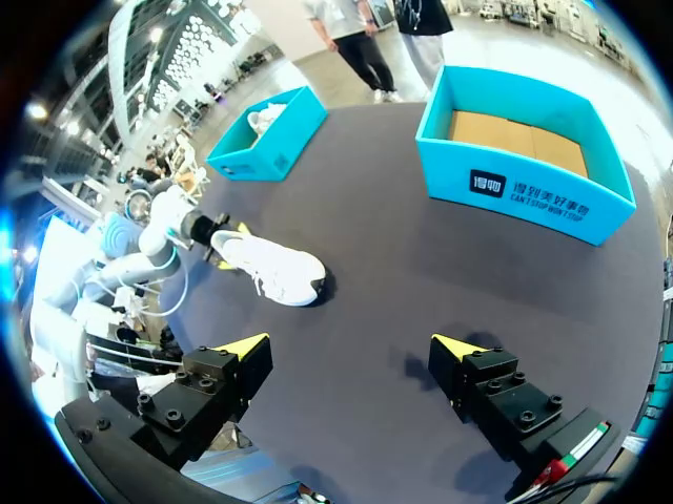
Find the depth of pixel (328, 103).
~218.7 cm
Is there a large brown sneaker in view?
No
